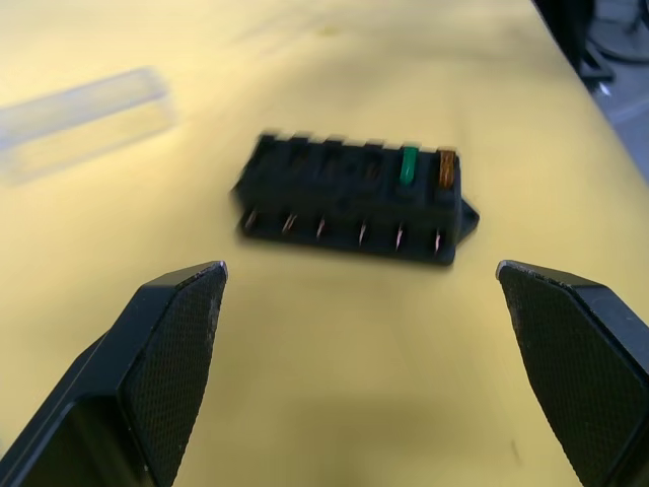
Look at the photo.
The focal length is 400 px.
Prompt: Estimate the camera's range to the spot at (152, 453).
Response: 6.3 cm

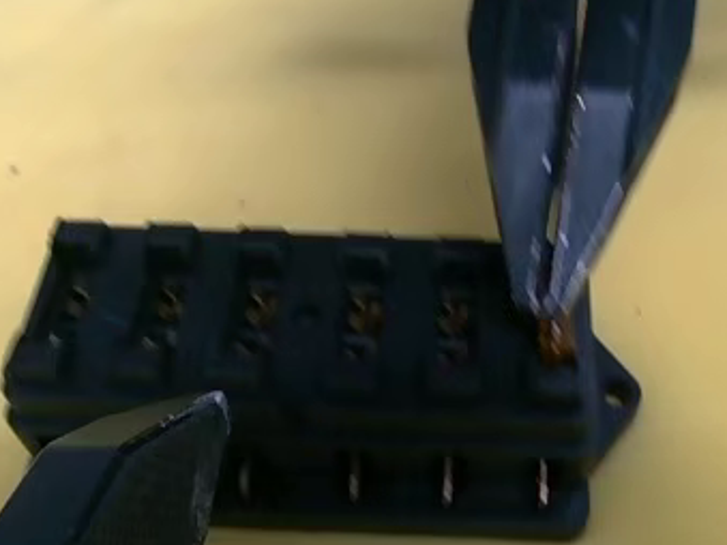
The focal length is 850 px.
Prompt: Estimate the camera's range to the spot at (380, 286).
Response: 14.2 cm

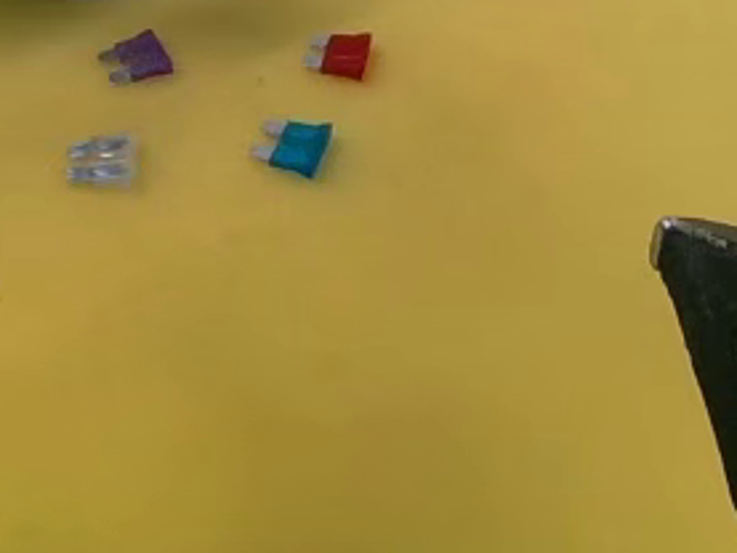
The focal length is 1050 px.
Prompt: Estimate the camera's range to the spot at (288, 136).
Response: 26.2 cm

